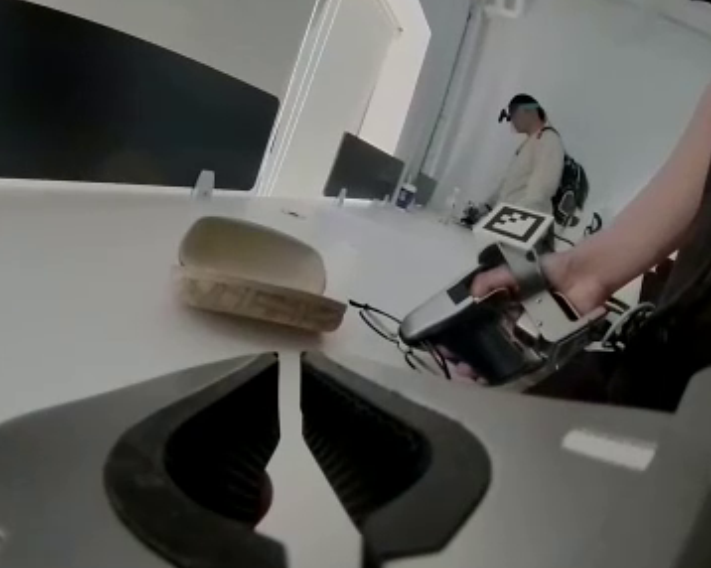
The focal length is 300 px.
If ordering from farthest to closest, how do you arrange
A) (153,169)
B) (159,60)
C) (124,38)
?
(153,169) → (159,60) → (124,38)

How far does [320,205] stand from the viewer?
932 mm

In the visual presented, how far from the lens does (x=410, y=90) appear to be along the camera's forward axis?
1555 millimetres

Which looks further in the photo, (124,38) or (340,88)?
(340,88)

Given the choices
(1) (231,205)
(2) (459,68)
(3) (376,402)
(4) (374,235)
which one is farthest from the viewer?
(2) (459,68)

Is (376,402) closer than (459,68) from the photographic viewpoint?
Yes

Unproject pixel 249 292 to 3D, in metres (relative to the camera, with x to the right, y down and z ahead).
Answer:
(-0.084, 0.009, 0.232)

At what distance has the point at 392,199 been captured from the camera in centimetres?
172.2

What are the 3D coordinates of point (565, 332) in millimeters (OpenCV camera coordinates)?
(183, 49, 253)

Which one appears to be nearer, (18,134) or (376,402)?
(376,402)

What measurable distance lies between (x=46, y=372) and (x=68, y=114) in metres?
0.364

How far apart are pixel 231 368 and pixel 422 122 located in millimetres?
2398

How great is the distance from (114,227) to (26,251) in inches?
4.83

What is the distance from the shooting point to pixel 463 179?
9.979 feet

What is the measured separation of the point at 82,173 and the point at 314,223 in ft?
1.634

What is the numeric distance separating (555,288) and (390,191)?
1450 mm

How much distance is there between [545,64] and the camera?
99.08 inches

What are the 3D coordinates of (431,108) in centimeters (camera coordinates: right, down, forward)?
(68.4, -140.6, 221.3)

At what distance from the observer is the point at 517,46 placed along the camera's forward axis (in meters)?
2.522

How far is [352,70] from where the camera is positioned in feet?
4.135

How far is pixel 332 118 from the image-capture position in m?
1.316

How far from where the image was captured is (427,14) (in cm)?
137.3

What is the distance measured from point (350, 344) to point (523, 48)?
12.570 feet
